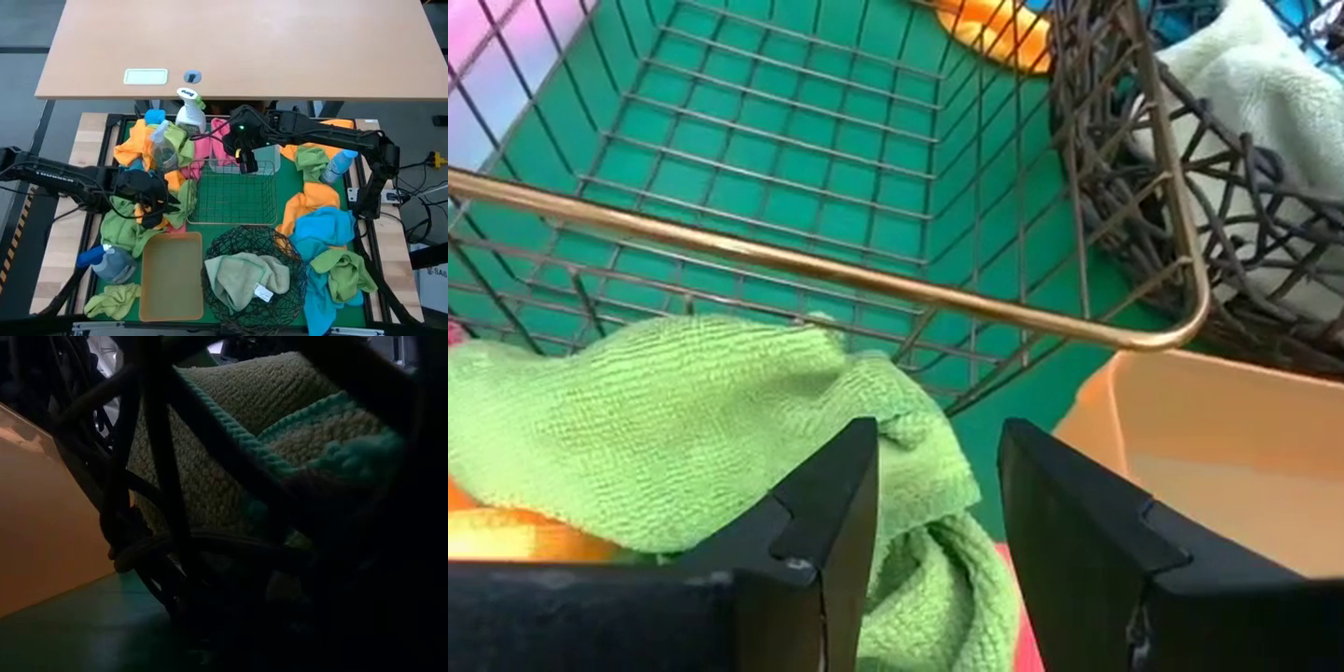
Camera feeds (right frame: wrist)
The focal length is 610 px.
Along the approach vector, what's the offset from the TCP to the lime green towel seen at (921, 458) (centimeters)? 0.8 centimeters
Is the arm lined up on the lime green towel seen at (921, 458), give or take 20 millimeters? yes
